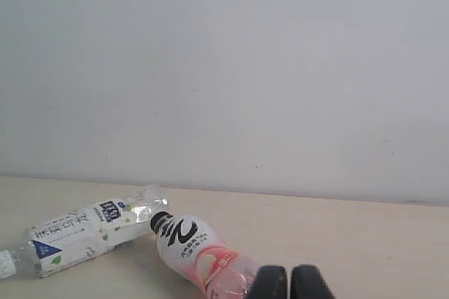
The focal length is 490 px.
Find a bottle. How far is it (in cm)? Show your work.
Location: (88, 233)
Opposite edges: (72, 212), (90, 258)
Apparent span = √((90 - 72)² + (258 - 212)²) = 49 px
True span ≈ 6.1 cm
Distance from the camera = focal length × true span / apparent span = 490 × 6.1 / 49 = 61.0 cm
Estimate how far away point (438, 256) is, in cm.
66.2
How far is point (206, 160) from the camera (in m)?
0.80
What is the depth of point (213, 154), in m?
0.79
